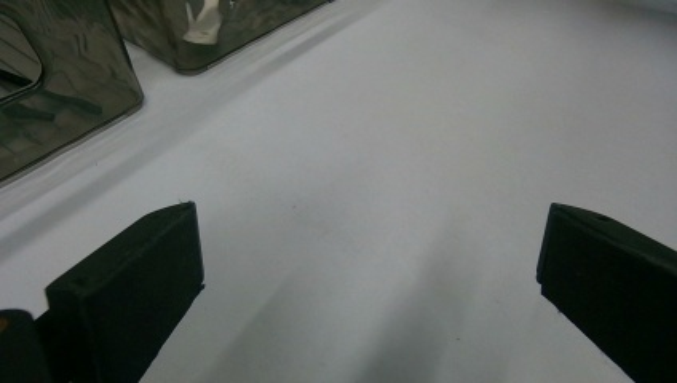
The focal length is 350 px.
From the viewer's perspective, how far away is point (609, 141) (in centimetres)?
20.2

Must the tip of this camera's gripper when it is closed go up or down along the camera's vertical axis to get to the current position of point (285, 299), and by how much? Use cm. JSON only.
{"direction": "down", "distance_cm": 3.1}

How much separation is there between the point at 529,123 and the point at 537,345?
0.131m

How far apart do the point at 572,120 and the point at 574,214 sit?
0.170m

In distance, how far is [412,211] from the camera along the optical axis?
6.09 inches

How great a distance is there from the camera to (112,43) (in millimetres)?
147

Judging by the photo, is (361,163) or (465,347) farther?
(361,163)

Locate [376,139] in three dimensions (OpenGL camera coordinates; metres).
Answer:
(0.019, 0.027, -0.180)

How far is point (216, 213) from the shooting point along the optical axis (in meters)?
0.143

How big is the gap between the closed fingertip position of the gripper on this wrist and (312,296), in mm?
38

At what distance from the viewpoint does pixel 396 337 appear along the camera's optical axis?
12.1cm

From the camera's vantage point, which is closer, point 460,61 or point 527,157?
point 527,157

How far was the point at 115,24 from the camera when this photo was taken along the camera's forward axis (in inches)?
5.68

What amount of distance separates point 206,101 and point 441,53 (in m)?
0.160

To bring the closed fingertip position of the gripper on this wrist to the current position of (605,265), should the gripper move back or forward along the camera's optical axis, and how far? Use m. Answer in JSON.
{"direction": "back", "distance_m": 0.046}

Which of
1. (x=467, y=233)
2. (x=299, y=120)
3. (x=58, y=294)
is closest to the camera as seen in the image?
(x=58, y=294)

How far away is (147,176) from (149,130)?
0.097 feet

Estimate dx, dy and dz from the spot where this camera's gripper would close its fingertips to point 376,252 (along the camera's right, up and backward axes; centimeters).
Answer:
(0.5, -1.7, -2.7)

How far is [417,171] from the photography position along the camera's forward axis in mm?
170

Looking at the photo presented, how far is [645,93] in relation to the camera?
239mm

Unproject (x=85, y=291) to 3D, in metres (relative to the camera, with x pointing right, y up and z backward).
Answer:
(-0.039, -0.015, -0.053)

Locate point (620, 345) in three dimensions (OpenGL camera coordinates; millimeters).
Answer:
(54, -30, -66)

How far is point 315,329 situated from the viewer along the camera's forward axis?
119 mm

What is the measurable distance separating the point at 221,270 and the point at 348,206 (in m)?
0.058

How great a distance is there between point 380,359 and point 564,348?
0.069 m

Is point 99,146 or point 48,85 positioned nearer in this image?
point 48,85

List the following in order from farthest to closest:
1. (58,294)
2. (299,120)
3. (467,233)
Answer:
(299,120), (467,233), (58,294)
